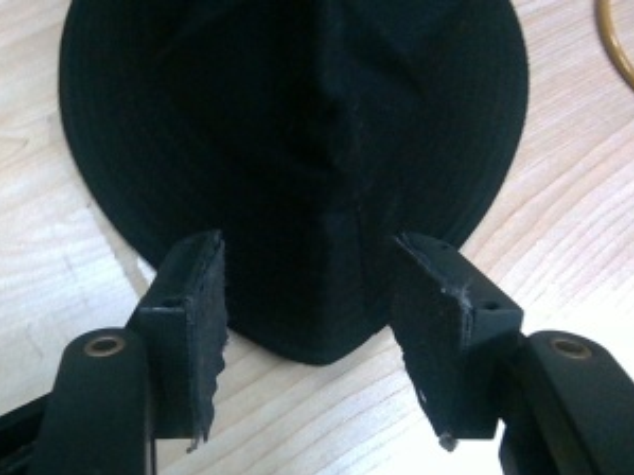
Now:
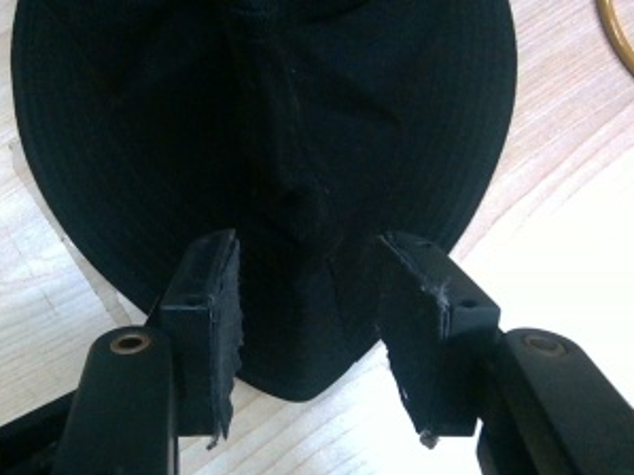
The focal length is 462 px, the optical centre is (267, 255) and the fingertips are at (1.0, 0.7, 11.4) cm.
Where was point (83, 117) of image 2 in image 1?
[123, 94]
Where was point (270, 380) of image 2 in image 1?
[290, 344]
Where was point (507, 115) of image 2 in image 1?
[521, 117]
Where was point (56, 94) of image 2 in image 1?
[99, 73]
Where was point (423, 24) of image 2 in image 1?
[448, 3]
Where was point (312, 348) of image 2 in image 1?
[335, 311]
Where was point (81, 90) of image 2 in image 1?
[124, 70]
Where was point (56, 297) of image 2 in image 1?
[75, 260]
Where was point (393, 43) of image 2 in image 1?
[421, 13]
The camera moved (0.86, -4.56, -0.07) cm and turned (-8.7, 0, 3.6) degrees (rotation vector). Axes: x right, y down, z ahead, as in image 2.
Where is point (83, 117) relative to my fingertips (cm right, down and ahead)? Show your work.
Same point in image 1: (123, 94)
Lens distortion: small
Without the rotation = (123, 94) rotated by (8.7, 0, -3.6) degrees = (101, 21)
Parallax in y = 21 - 117 = -96 px
Pixels from centre = 21 - 255 = -234 px
Depth = (focal length * move down - pixels from centre * move ahead) / parallax = (462 * (-4.56) - (-234) * (-0.07)) / (-96) = (-2106.72 - 16.38) / (-96) = -2123.1 / (-96) = 22.1 cm
Right of the camera = (x - centre x) * depth / focal length = (83 - 267) * 22.1 / 462 = -8.8 cm
Down from the camera = (y - centre y) * depth / focal length = (117 - 255) * 22.1 / 462 = -6.6 cm
Offset = (right, down, depth) - fingertips = (-8.8, -6.6, 22.1) - (1.0, 0.7, 11.4) = (-9.8, -7.3, 10.7) cm
Between the fingers? no
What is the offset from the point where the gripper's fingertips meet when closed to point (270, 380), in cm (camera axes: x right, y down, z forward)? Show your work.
Same point in image 1: (290, 344)
Lens distortion: small
Without the rotation = (290, 344) rotated by (8.7, 0, -3.6) degrees = (293, 271)
Parallax in y = 271 - 380 = -109 px
Pixels from centre = 271 - 255 = 16 px
Depth = (focal length * move down - pixels from centre * move ahead) / parallax = (462 * (-4.56) - 16 * (-0.07)) / (-109) = (-2106.72 - (-1.12)) / (-109) = -2105.6 / (-109) = 19.3 cm
Right of the camera = (x - centre x) * depth / focal length = (270 - 267) * 19.3 / 462 = 0.1 cm
Down from the camera = (y - centre y) * depth / focal length = (380 - 255) * 19.3 / 462 = 5.2 cm
Offset = (right, down, depth) - fingertips = (0.1, 5.2, 19.3) - (1.0, 0.7, 11.4) = (-0.9, 4.5, 7.9) cm
Between the fingers? no
